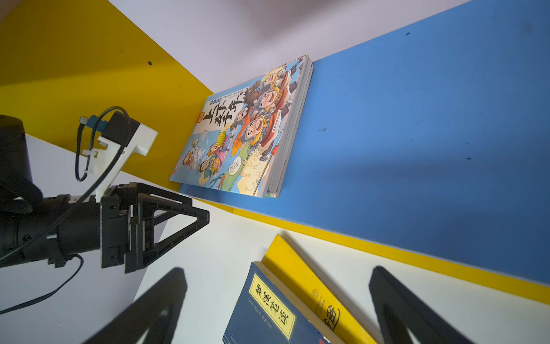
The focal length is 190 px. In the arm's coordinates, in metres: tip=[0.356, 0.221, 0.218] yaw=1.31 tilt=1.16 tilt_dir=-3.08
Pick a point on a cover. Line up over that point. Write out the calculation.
Cover: pixel (230, 151)
Going straight down, the gripper lands at: (331, 289)
Error right in the image ≈ -0.104 m
Error up in the image ≈ 0.149 m
Image right, in the arm's axes = (cos(yaw), sin(yaw)) = (cos(1.31), sin(1.31)) = (0.258, 0.966)
Image up, in the arm's axes = (-sin(yaw), cos(yaw)) = (-0.966, 0.258)
Move = error right × image right + error up × image up = -0.104 × (0.258, 0.966) + 0.149 × (-0.966, 0.258) = (-0.171, -0.062) m
New position = tip + move = (0.356, 0.221) + (-0.171, -0.062) = (0.185, 0.159) m
Length of the move = √((-0.171)² + (-0.062)²) = 0.182 m
Lined up to begin with (within 0.02 m)? 0.182 ≥ 0.02, so no
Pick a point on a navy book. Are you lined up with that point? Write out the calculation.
Navy book: pixel (272, 318)
Going straight down, the gripper lands at: (331, 289)
Error right in the image ≈ -0.145 m
Error up in the image ≈ -0.023 m
Image right, in the arm's axes = (cos(yaw), sin(yaw)) = (cos(1.31), sin(1.31)) = (0.258, 0.966)
Image up, in the arm's axes = (-sin(yaw), cos(yaw)) = (-0.966, 0.258)
Move = error right × image right + error up × image up = -0.145 × (0.258, 0.966) + (-0.023) × (-0.966, 0.258) = (-0.015, -0.146) m
New position = tip + move = (0.356, 0.221) + (-0.015, -0.146) = (0.341, 0.075) m
Length of the move = √((-0.015)² + (-0.146)²) = 0.147 m
Lined up (within 0.02 m)? 0.147 ≥ 0.02, so no
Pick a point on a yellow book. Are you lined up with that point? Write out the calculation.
Yellow book: pixel (281, 259)
Going straight down, the gripper lands at: (331, 289)
Error right in the image ≈ -0.134 m
Error up in the image ≈ 0.051 m
Image right, in the arm's axes = (cos(yaw), sin(yaw)) = (cos(1.31), sin(1.31)) = (0.258, 0.966)
Image up, in the arm's axes = (-sin(yaw), cos(yaw)) = (-0.966, 0.258)
Move = error right × image right + error up × image up = -0.134 × (0.258, 0.966) + 0.051 × (-0.966, 0.258) = (-0.084, -0.116) m
New position = tip + move = (0.356, 0.221) + (-0.084, -0.116) = (0.272, 0.105) m
Length of the move = √((-0.084)² + (-0.116)²) = 0.143 m
Lined up (within 0.02 m)? 0.143 ≥ 0.02, so no
